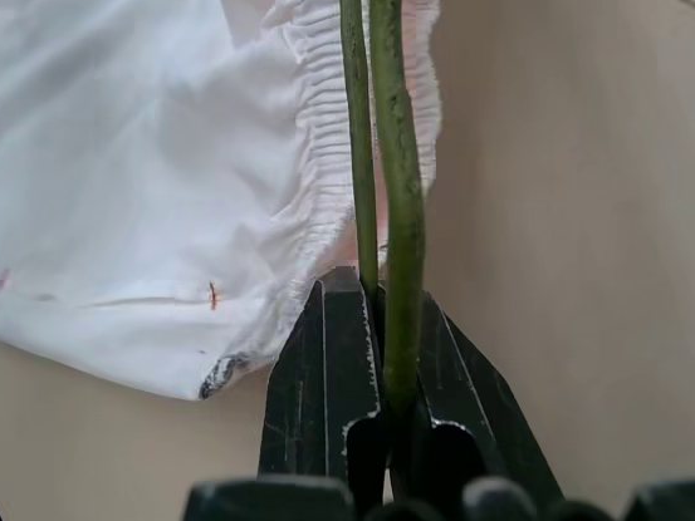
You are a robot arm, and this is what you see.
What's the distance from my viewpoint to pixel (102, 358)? Looks like 8.3 in.
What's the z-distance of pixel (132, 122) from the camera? Looks like 10.2 in.
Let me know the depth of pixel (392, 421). Roughly 2.5 in.
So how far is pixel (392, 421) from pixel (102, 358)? It's about 7.3 in.
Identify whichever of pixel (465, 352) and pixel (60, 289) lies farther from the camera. Pixel (60, 289) sits farther back.
